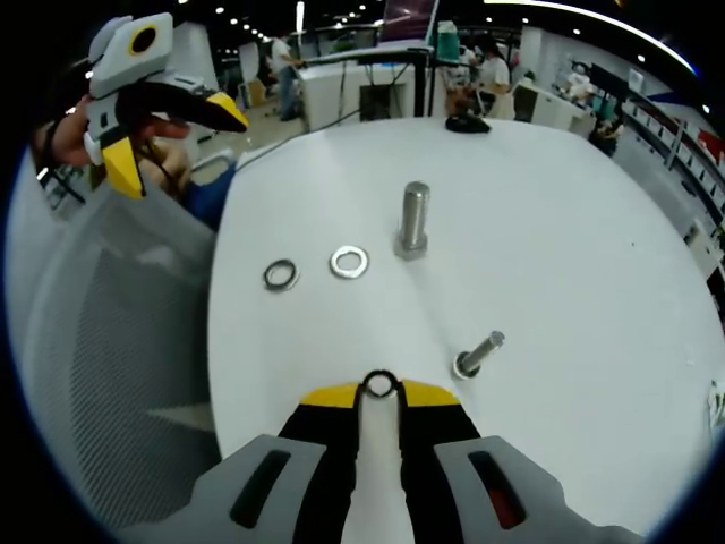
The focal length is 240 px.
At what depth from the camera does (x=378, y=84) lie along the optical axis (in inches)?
61.98

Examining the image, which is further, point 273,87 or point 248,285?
point 273,87

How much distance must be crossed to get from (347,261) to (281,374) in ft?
0.371

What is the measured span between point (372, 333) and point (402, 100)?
2226 mm

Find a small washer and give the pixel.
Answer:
(382, 384)

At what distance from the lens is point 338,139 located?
38.9 centimetres

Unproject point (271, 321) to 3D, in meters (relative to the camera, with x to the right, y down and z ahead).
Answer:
(-0.082, 0.037, 0.183)

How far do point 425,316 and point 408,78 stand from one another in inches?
86.18

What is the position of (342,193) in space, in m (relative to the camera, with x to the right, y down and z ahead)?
(-0.034, -0.102, 0.280)

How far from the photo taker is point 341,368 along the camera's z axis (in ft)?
0.521

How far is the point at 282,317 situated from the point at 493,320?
17.1 centimetres

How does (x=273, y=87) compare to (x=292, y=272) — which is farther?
(x=273, y=87)

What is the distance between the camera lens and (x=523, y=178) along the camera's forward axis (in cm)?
30.1

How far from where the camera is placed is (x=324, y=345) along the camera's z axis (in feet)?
0.558

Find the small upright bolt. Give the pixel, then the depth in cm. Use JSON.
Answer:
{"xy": [482, 355], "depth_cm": 11.6}

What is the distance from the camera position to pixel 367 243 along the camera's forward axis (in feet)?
0.747

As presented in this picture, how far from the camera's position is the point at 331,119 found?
181.8 cm

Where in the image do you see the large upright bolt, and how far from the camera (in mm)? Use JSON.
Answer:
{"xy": [414, 219], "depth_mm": 183}

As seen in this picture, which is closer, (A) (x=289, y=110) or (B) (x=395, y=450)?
(B) (x=395, y=450)

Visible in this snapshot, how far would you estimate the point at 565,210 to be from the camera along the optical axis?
0.842ft
